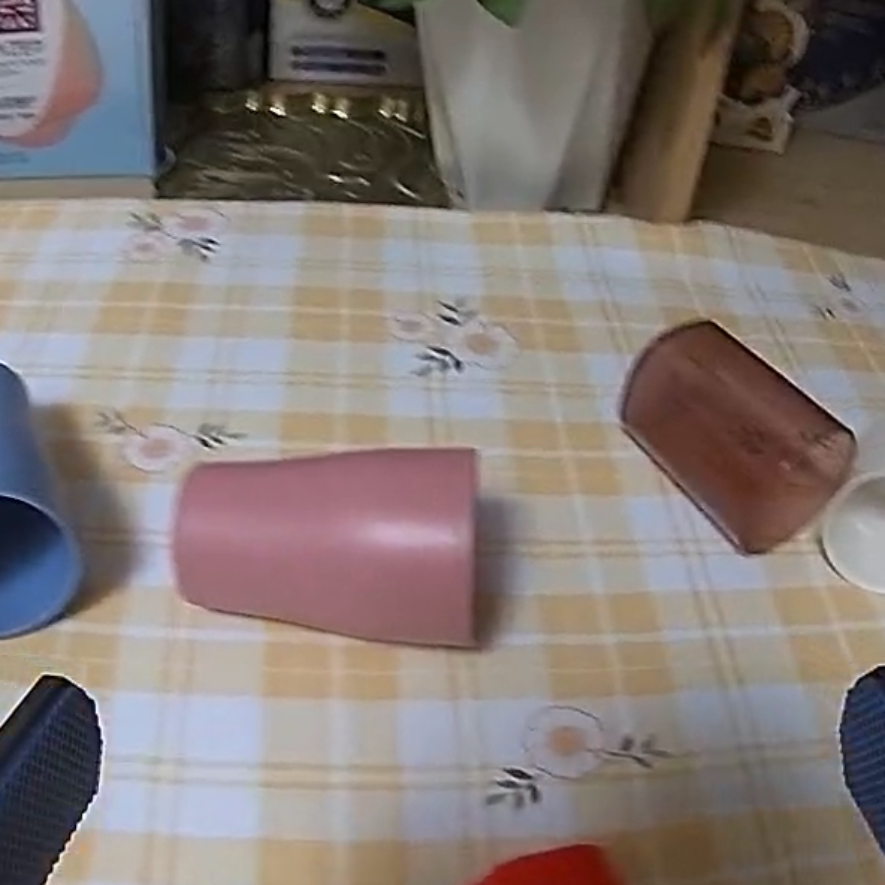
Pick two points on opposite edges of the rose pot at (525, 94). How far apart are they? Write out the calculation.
Actual size ~ 13.7 cm
Opposite edges: (426, 95), (637, 95)
Size in the image = 637 - 426 = 211 px
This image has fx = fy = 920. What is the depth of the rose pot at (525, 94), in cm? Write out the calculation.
Depth = focal length * actual size / size in the image = 920 * 13.7 / 211 = 59.7 cm
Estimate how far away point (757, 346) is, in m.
0.517
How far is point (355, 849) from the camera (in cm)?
27.4
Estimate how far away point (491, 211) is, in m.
0.584
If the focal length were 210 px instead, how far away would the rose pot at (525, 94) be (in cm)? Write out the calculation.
Depth = focal length * actual size / size in the image = 210 * 13.7 / 211 = 13.6 cm
